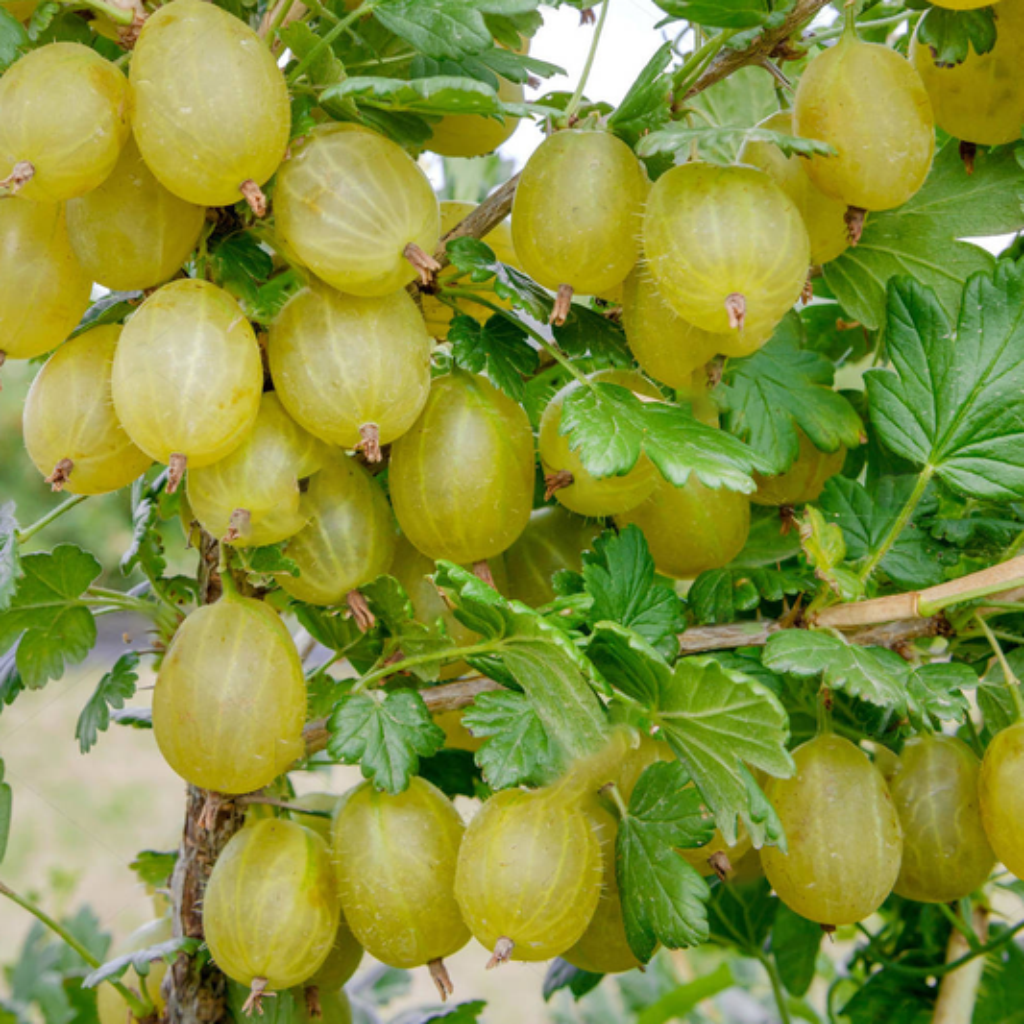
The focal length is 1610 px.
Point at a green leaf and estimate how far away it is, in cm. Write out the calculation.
Position in the image: (706, 725)
Edge pixels: (609, 623), (780, 840)
Apparent span = √((780 − 609)² + (840 − 623)²) = 276 px
Physical span ≈ 3.4 cm
Distance = focal length × physical span ÷ apparent span = 1610 × 3.4 ÷ 276 = 19.8 cm
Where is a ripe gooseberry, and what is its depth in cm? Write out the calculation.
Position in the image: (834, 834)
Edge pixels: (830, 736), (836, 925)
Apparent span = √((836 − 830)² + (925 − 736)²) = 189 px
Physical span ≈ 2.6 cm
Distance = focal length × physical span ÷ apparent span = 1610 × 2.6 ÷ 189 = 22.1 cm
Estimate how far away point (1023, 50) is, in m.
0.22
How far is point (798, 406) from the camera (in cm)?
23.2
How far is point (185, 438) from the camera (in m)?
0.20
